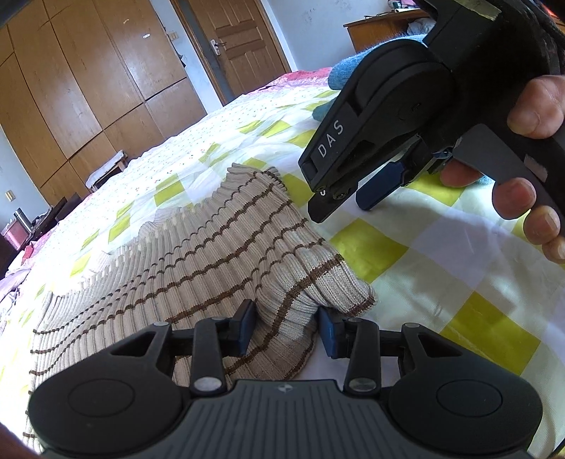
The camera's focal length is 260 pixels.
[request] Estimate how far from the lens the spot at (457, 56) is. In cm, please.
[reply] Looks like 6.3 cm.
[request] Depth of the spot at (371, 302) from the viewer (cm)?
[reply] The camera is 13.2 cm from the spot at (371, 302).
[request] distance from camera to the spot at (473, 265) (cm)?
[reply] It's about 14.3 cm away.
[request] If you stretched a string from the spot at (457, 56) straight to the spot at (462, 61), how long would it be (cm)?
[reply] Roughly 0.3 cm.
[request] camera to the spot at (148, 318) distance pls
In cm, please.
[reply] It's about 17.3 cm away.
